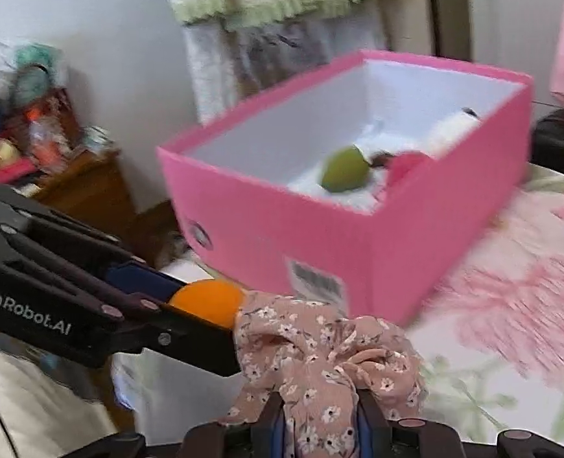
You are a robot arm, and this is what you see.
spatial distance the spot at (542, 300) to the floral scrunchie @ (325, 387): 10.3 inches
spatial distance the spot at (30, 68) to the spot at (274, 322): 54.7 inches
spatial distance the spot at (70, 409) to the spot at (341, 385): 32.5 inches
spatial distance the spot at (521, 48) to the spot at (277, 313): 41.8 inches
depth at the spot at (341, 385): 4.9 inches
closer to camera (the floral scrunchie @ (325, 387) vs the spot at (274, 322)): The floral scrunchie @ (325, 387)
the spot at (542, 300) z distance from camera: 12.4 inches
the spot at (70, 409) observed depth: 30.9 inches
